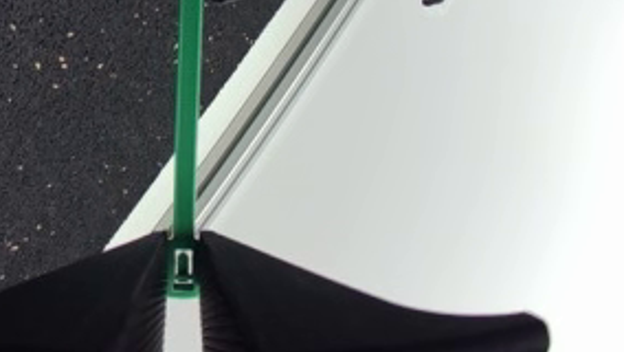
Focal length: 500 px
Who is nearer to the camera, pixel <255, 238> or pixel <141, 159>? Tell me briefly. Pixel <141, 159>, it seems.
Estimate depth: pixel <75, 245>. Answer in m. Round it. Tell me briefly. Depth: 0.43 m.
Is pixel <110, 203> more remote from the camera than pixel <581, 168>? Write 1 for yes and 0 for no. 0
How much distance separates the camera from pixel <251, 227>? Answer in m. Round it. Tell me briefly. Maybe 0.60 m.
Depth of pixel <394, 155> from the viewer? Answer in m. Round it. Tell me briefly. 0.59 m.
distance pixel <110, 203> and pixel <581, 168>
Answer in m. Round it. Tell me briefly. They're about 0.52 m apart.
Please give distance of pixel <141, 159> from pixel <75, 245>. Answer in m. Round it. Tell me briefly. Best guess: 0.10 m.
